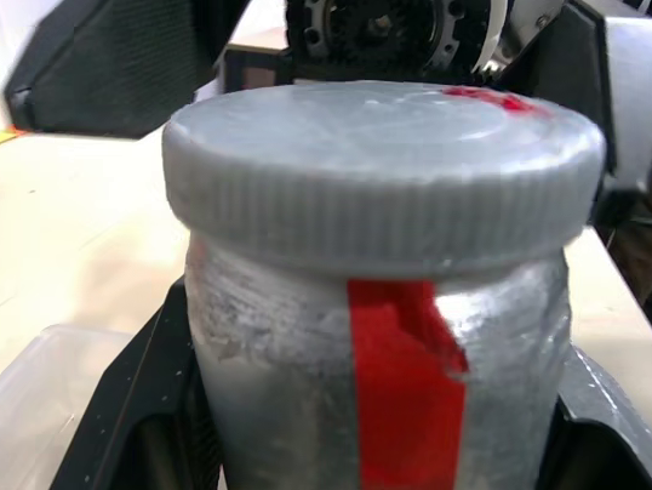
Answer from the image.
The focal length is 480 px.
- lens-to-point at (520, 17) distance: 0.181 m
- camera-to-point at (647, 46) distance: 0.066 m
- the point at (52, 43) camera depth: 0.066 m
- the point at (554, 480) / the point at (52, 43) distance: 0.092 m
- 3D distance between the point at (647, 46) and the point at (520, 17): 0.132 m
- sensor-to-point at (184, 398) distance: 0.060 m
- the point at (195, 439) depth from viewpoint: 0.063 m
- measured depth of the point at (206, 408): 0.065 m
